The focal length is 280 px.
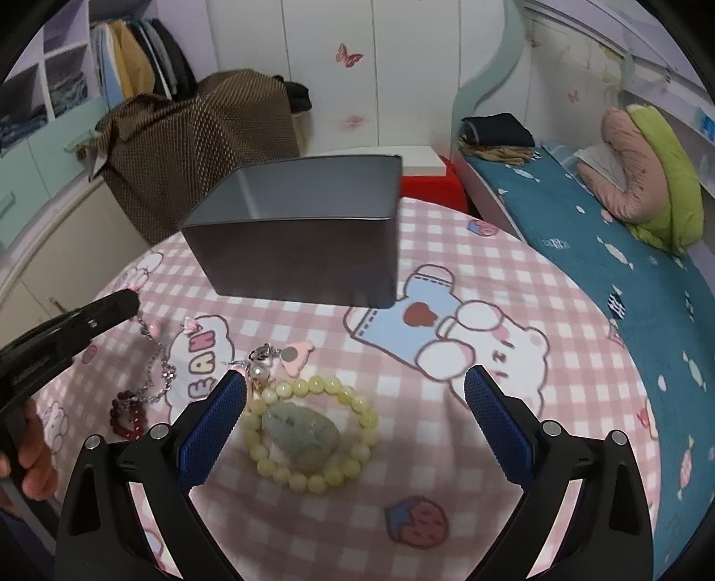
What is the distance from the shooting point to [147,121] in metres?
0.490

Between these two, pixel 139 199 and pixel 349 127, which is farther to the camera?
pixel 349 127

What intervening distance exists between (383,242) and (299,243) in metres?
0.046

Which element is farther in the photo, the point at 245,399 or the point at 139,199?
the point at 139,199

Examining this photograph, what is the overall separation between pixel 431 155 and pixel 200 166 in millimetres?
1017

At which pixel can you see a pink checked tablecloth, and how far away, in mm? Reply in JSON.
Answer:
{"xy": [514, 290], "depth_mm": 180}

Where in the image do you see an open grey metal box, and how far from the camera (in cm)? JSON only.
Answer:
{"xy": [304, 250], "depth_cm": 15.4}

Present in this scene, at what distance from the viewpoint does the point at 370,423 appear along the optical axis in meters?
0.129

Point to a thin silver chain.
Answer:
[156, 379]

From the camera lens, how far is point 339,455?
123 mm

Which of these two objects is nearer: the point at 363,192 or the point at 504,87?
the point at 363,192

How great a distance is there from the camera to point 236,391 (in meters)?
0.100

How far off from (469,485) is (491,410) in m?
0.058

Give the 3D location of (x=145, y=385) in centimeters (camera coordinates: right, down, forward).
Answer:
(-15.2, 6.5, 15.5)

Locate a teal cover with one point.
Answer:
(626, 250)

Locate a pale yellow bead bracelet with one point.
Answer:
[313, 431]

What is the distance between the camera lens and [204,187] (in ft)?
1.984

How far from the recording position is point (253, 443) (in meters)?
0.127

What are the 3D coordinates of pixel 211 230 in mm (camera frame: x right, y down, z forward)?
(-87, -42, 153)

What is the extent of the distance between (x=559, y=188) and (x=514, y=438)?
1.254m

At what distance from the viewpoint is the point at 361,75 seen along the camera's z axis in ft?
3.254

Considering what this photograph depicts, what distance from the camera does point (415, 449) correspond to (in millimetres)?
121
